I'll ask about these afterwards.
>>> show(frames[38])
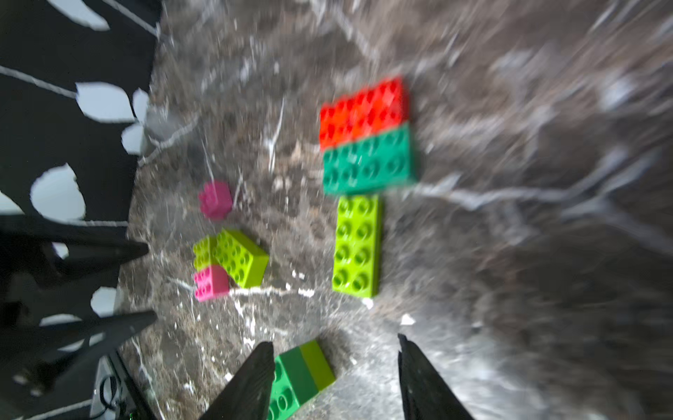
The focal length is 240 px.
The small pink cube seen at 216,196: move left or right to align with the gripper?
Right.

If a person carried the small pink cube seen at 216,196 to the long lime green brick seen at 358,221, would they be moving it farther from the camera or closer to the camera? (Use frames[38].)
Closer.

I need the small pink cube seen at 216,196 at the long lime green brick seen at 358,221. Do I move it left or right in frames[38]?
Right.

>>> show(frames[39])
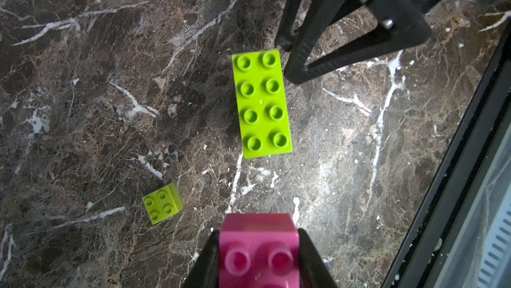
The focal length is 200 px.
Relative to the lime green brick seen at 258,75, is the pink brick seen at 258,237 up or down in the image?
Down.

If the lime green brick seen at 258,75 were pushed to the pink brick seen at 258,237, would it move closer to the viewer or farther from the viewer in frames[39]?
Closer.

